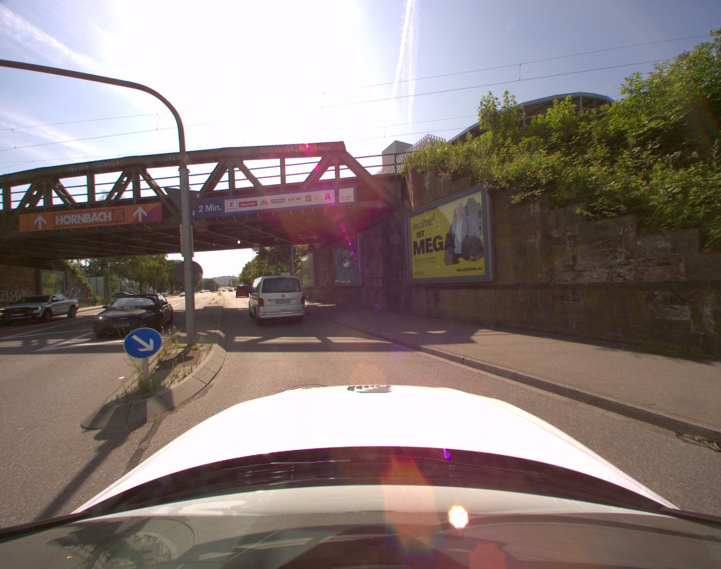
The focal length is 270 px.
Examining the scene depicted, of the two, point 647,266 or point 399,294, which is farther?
point 399,294

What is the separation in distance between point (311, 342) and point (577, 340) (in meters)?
6.02

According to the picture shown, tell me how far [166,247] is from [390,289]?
2209cm

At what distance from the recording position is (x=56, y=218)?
49.8ft

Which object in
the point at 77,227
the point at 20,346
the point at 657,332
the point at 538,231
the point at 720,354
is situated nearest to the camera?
the point at 720,354

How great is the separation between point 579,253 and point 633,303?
1372 millimetres

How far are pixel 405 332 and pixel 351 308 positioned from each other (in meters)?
7.75

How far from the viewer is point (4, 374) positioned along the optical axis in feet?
17.2

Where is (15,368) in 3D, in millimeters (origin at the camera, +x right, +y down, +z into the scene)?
(-7383, 1792, 5697)

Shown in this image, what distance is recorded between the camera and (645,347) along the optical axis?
190 inches

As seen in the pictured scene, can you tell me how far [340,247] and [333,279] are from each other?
3.01 meters

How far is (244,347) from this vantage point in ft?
22.3

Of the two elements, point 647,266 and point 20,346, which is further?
point 20,346

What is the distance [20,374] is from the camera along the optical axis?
5.20 meters

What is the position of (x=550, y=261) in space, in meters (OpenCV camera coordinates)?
(4.49, -0.52, 6.55)

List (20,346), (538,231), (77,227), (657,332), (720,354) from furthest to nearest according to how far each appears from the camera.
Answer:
(77,227)
(20,346)
(538,231)
(657,332)
(720,354)

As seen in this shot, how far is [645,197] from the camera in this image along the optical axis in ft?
17.4

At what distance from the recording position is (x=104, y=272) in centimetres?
4774

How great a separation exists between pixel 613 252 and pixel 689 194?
2.13 metres

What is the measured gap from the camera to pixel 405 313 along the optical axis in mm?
11594

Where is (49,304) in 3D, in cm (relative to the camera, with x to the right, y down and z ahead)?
(-2051, 141, 1749)

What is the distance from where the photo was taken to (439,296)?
9860 mm

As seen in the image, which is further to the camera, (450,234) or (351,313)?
(351,313)
